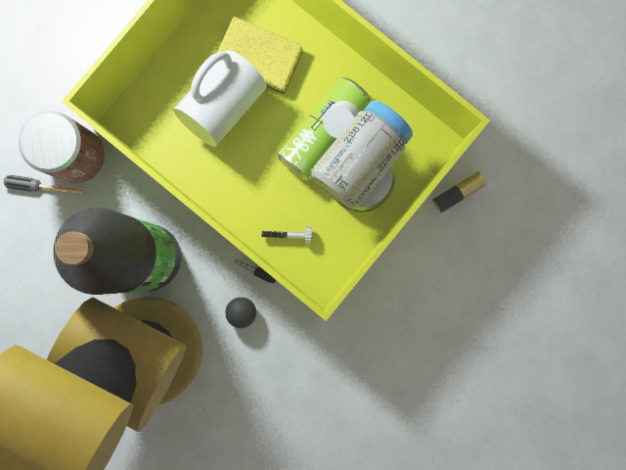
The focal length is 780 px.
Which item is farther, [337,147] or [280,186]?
[280,186]

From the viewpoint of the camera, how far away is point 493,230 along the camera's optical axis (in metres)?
1.012

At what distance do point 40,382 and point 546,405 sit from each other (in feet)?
2.104

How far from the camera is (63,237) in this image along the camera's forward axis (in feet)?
2.311

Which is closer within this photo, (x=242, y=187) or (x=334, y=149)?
(x=334, y=149)

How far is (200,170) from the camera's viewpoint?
101.7 centimetres

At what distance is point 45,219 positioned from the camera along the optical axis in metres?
1.018

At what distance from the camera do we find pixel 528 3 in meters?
1.029

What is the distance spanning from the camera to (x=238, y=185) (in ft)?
3.331

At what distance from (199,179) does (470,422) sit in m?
0.472

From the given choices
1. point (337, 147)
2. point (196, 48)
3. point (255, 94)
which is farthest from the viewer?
point (196, 48)

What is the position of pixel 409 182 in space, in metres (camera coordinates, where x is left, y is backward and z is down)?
(-0.126, -1.014, -0.068)

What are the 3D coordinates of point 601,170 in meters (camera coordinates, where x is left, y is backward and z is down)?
(-0.377, -1.015, -0.084)

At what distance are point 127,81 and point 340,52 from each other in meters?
0.282

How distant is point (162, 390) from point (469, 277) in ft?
1.366

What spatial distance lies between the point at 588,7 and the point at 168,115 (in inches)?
22.55

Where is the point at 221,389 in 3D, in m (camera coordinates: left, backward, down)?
(0.118, -1.004, 0.199)

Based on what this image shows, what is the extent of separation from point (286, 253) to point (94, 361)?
337mm

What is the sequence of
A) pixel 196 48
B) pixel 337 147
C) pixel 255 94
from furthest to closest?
pixel 196 48 > pixel 255 94 > pixel 337 147

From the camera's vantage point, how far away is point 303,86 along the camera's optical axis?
3.353 feet

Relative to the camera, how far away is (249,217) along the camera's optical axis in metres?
1.013

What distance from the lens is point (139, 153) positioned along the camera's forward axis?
1019 millimetres
